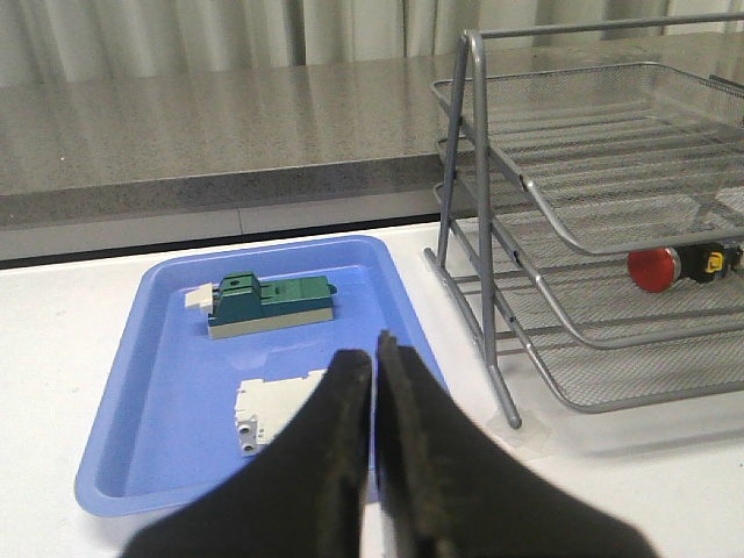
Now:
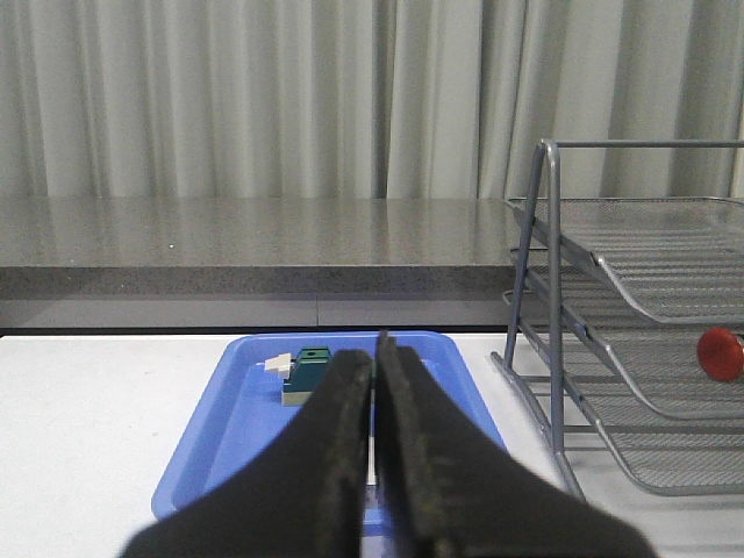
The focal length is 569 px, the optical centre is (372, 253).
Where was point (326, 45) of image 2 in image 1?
out of view
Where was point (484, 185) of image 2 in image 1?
[412, 37]
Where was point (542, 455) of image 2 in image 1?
[475, 366]
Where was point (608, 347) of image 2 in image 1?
[538, 276]
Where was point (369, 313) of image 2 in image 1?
[295, 216]
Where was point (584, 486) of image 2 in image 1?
[515, 397]
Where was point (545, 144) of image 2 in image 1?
[469, 37]
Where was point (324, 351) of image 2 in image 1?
[249, 278]
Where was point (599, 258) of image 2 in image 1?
[528, 182]
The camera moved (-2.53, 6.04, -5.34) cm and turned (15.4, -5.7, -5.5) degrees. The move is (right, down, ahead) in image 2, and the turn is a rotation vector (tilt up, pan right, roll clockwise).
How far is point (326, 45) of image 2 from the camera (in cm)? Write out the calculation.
In image 1: out of view, so can't triangulate
Depth by eye ≈ 127.0 cm
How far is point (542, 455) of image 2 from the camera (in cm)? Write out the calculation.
In image 1: (475, 366)
Lens distortion: small
Corrected for the turn = (475, 366) rotated by (-15.4, 5.7, 5.5) degrees = (528, 557)
Shift in y = 557 - 455 = 102 px
Pixels from centre = 557 - 253 = 304 px
Depth = (focal length * move down - pixels from centre * move ahead) / shift = (569 * 6.04 - 304 * (-5.34)) / 102 = (3436.76 - (-1623.36)) / 102 = 5060.12 / 102 = 49.6 cm
